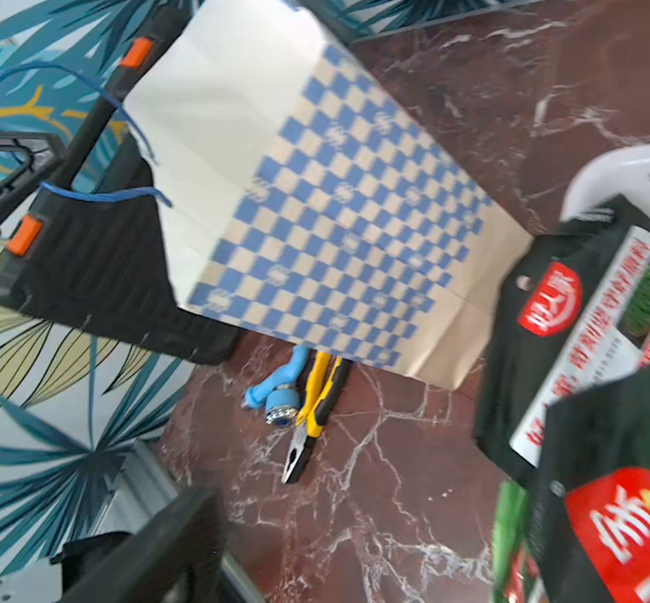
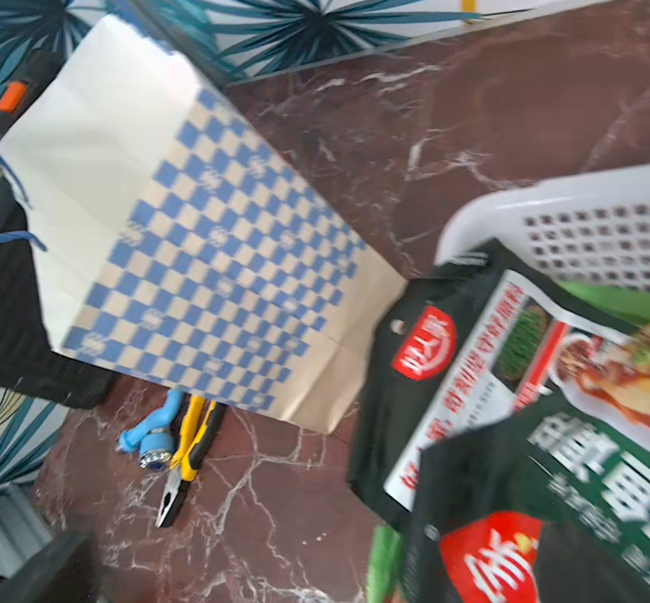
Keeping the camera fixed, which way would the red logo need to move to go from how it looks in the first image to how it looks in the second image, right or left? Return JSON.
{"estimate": "left"}
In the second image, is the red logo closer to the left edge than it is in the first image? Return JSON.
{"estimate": "yes"}
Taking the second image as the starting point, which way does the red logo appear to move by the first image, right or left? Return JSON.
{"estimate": "right"}
